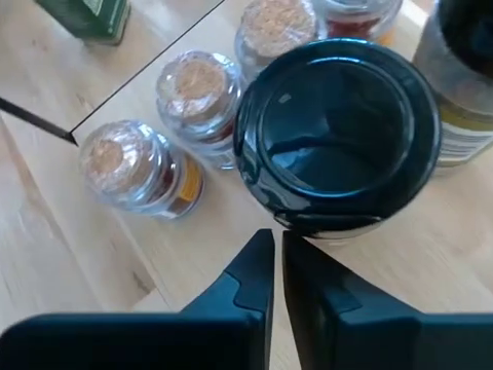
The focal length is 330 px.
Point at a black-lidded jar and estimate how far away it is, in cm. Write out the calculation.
Position in the image: (338, 127)
Opposite edges: (265, 207), (409, 63)
Size in the image = √((409 − 265)² + (207 − 63)²) = 204 px
Real size ≈ 4.4 cm
Depth = focal length × real size ÷ size in the image = 330 × 4.4 ÷ 204 = 7.1 cm
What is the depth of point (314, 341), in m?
0.070
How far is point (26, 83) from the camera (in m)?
0.302
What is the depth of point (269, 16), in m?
0.133
